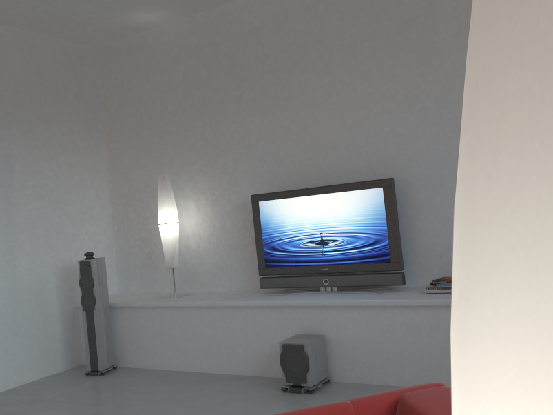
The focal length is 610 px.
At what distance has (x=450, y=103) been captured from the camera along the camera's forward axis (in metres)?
4.97

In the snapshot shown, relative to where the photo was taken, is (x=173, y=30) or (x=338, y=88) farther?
(x=173, y=30)

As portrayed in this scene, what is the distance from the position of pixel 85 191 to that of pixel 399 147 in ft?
11.3

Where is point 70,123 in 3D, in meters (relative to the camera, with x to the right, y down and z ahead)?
(-2.24, -0.92, 6.52)

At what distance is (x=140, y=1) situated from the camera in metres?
5.67

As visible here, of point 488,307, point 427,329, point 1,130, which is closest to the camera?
point 488,307

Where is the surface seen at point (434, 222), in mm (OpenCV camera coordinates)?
(1289, 119, 5080)

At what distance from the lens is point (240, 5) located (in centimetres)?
593

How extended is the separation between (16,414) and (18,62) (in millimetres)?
3373

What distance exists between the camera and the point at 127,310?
19.8ft

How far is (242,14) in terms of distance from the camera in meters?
5.92

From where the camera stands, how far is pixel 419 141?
16.8ft

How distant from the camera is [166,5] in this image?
19.3ft

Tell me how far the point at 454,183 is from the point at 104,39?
4.12 metres

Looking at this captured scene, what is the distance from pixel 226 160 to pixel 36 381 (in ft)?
9.23

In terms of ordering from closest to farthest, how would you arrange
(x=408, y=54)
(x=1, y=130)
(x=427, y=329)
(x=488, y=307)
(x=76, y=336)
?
(x=488, y=307) < (x=427, y=329) < (x=408, y=54) < (x=1, y=130) < (x=76, y=336)

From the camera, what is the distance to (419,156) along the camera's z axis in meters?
5.12

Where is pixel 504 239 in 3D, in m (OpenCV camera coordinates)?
(0.12, 0.02, 0.32)

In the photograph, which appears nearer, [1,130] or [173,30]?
[1,130]

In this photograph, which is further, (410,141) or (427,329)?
(410,141)

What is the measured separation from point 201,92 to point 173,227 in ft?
4.66

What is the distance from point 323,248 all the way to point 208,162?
1.63 metres

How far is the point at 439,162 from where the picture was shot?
5.04 metres
